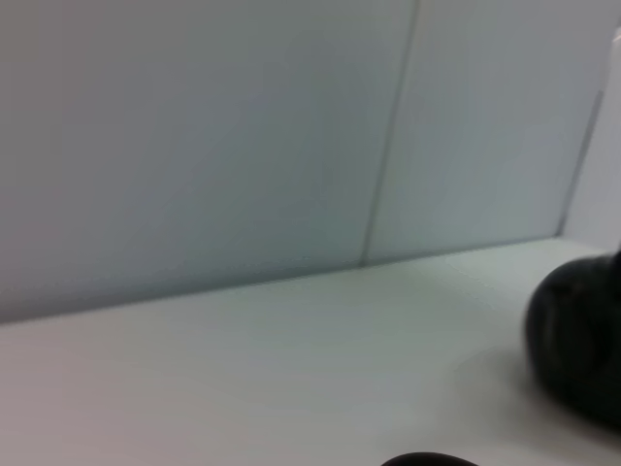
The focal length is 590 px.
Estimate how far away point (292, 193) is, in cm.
49.4
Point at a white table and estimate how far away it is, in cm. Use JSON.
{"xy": [243, 379], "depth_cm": 34.7}
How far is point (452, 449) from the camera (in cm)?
31.2
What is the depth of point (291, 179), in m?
0.49
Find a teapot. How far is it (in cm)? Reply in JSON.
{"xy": [576, 339], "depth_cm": 33.8}
